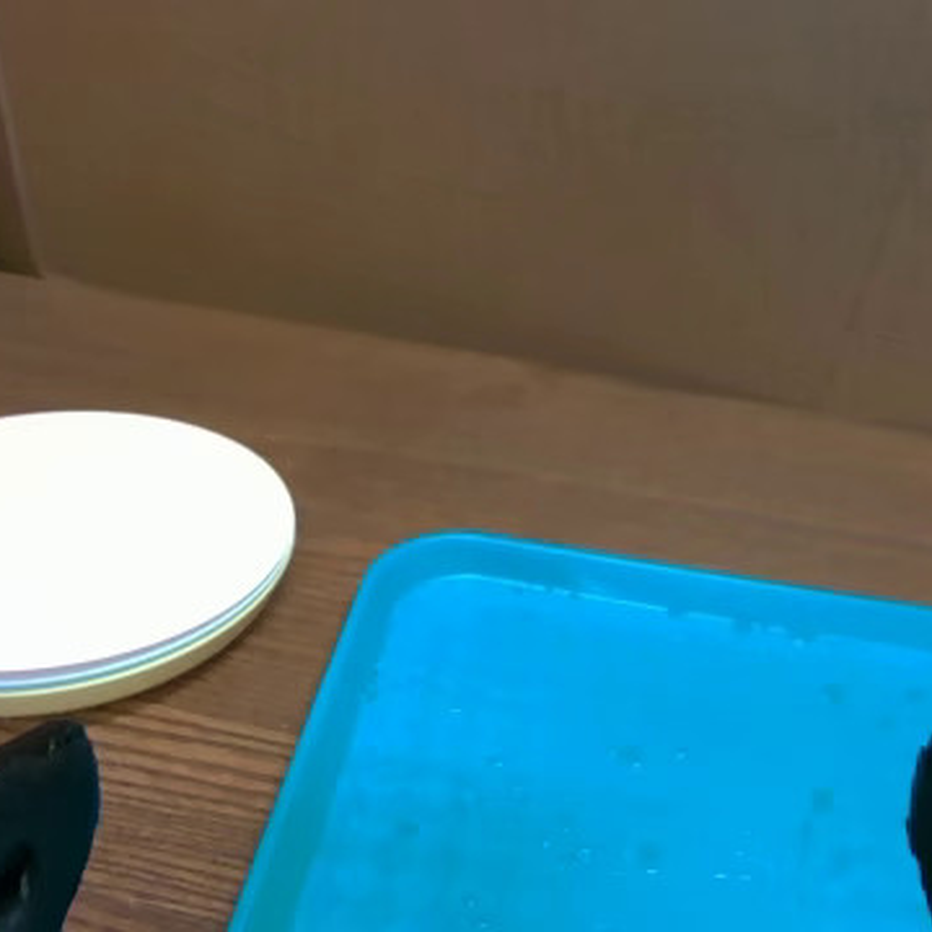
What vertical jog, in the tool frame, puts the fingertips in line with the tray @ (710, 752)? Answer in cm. Move 16.3cm down.
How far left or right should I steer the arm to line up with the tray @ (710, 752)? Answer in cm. It comes to 7.7cm to the right.
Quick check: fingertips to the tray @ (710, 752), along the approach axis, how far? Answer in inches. 6.5in or so.
